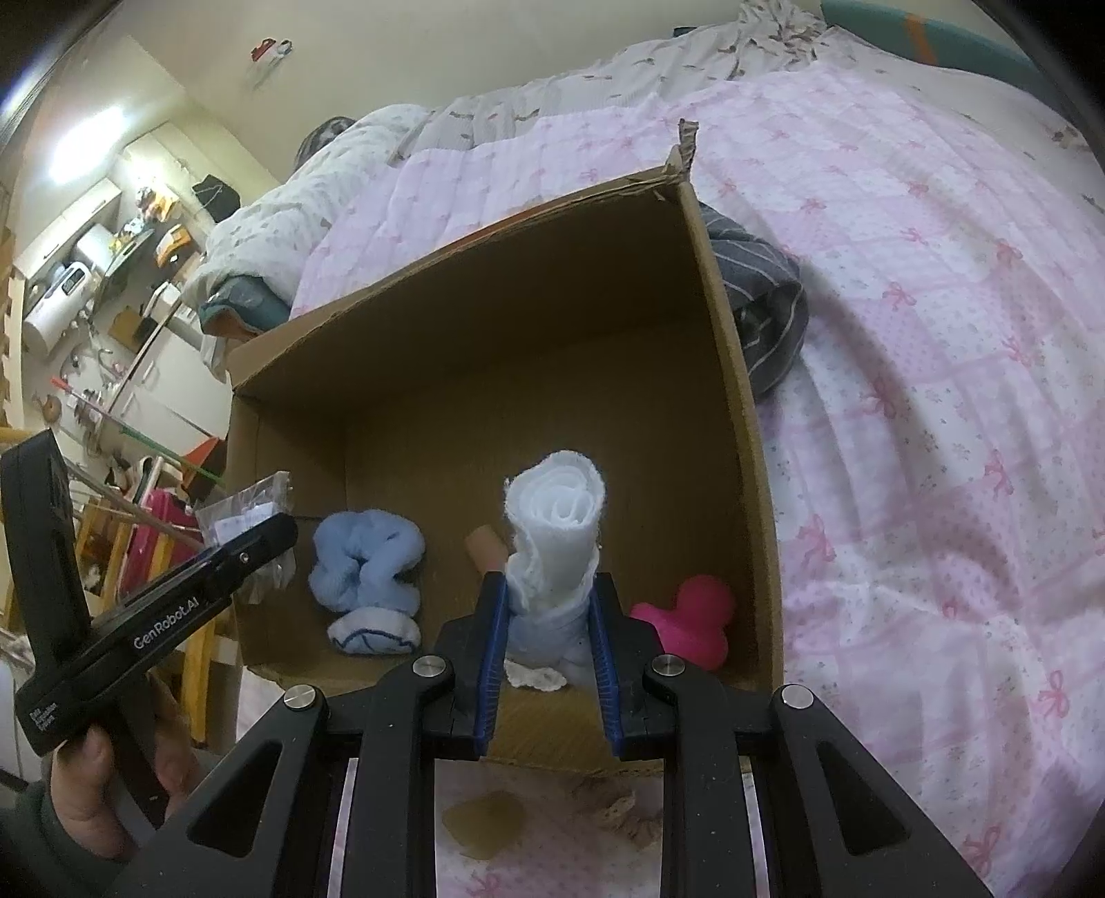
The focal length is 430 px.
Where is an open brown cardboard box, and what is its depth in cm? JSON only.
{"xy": [733, 387], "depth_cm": 10.9}
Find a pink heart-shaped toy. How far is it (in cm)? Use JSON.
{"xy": [688, 619], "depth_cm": 16.6}
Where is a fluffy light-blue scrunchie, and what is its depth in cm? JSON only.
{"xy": [367, 560], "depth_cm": 25.1}
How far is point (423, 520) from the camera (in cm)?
26.7
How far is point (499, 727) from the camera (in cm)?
14.7
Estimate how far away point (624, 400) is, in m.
0.217
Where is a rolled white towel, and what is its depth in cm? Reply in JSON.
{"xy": [556, 526], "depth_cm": 8.8}
